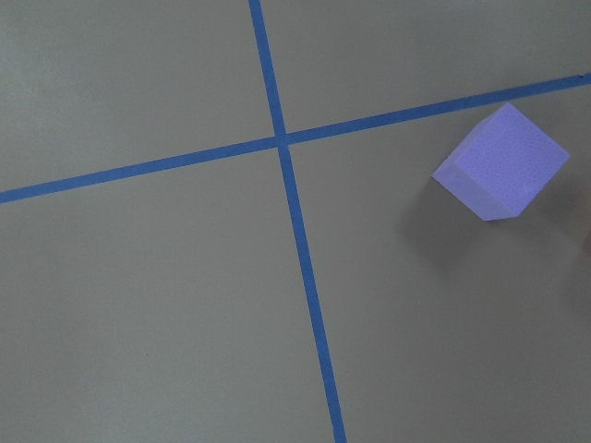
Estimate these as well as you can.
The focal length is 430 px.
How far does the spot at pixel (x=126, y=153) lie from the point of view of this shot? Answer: 0.382 metres
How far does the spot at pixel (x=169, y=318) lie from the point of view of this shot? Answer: 0.378 metres
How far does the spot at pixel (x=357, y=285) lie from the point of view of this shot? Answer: 0.373 metres
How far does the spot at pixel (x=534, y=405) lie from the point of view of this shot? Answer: 0.367 metres
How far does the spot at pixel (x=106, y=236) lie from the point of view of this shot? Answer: 0.381 metres
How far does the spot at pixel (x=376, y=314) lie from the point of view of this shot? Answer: 0.372 metres
